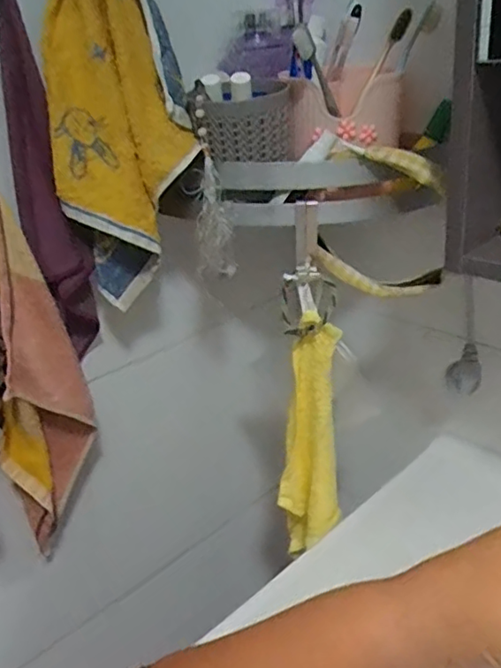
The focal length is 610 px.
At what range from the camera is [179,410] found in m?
0.775

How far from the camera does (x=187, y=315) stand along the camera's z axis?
694 millimetres

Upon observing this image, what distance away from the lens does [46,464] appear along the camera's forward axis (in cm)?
58.6

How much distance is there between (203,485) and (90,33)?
592mm

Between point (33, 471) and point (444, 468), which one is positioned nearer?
point (33, 471)

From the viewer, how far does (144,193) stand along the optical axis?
515 mm

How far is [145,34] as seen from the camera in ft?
1.608

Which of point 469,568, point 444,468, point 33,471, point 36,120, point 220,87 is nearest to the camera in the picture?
point 469,568

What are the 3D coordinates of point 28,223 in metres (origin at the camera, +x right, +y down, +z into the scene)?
(-0.200, -0.100, 0.535)

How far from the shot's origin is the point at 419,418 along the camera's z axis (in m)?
0.724

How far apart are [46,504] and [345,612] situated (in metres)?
0.410

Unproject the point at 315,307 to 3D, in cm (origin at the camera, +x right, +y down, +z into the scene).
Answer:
(6.1, -2.5, 57.6)

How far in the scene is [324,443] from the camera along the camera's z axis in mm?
608

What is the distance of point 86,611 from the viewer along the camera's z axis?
2.357ft

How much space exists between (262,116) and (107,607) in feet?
1.932

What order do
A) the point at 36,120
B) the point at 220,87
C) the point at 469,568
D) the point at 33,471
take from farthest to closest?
the point at 33,471, the point at 220,87, the point at 36,120, the point at 469,568

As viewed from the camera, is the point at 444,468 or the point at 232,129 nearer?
the point at 232,129

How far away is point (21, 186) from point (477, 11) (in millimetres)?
382

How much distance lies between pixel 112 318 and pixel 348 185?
265 millimetres

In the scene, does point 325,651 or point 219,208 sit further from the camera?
point 219,208

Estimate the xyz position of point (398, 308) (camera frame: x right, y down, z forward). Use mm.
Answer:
(170, -30, 707)

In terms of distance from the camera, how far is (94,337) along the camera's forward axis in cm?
61.3

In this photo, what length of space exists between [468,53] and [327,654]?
38.3cm
